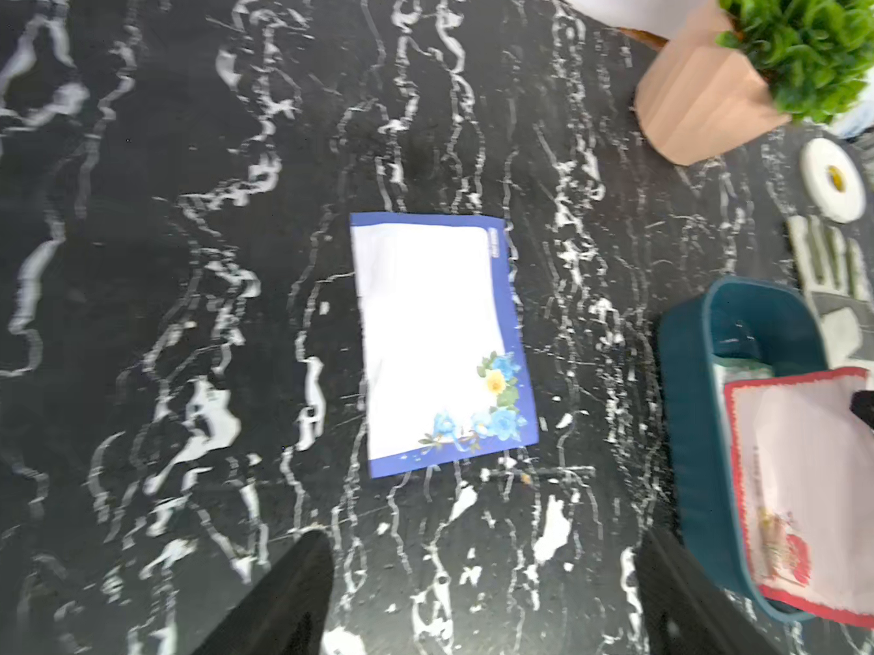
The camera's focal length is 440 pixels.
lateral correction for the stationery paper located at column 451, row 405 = left
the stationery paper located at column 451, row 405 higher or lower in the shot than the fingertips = higher
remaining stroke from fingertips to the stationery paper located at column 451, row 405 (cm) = 17
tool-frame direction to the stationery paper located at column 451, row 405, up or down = down
